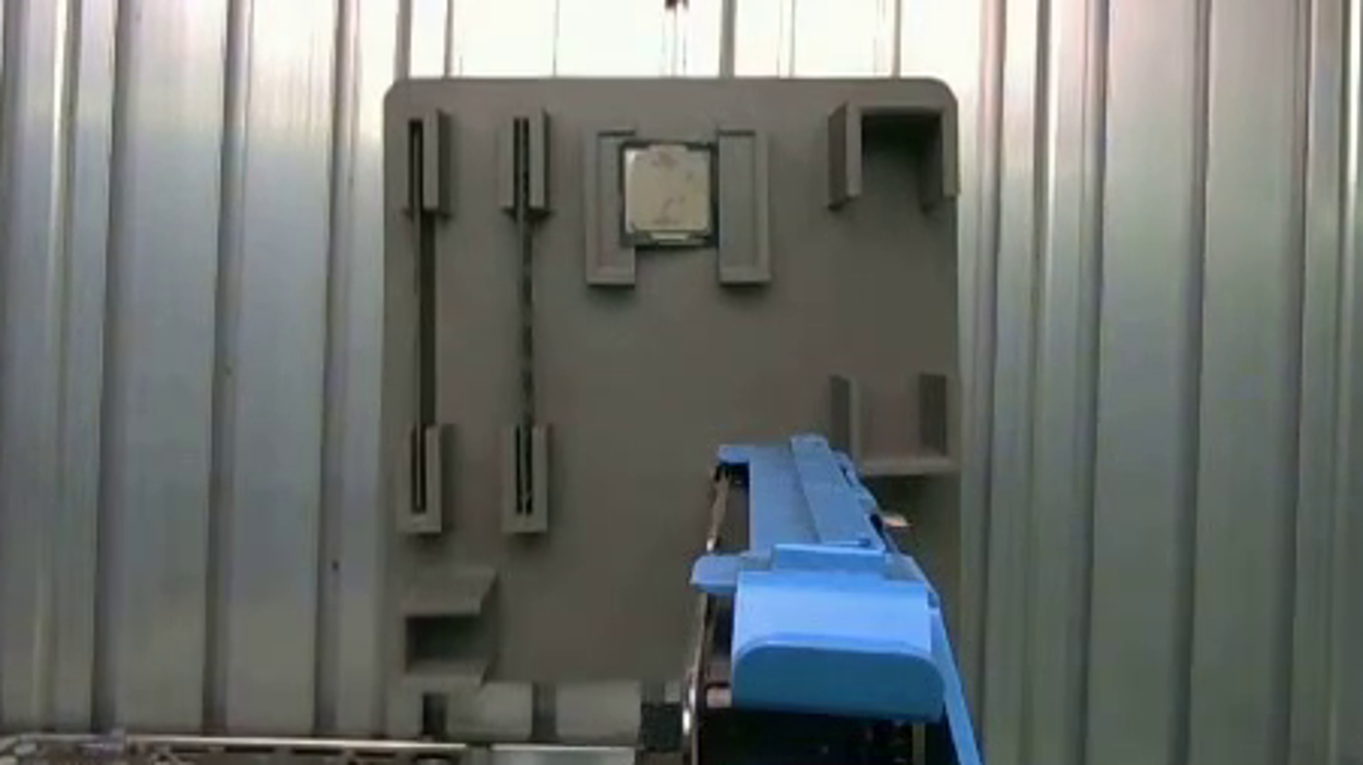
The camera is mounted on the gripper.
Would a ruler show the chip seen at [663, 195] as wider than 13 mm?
Yes

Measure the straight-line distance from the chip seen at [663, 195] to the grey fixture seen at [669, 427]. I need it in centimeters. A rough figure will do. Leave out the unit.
8

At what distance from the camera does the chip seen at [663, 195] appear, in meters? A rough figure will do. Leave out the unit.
0.43

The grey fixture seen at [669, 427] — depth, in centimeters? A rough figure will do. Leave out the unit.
43

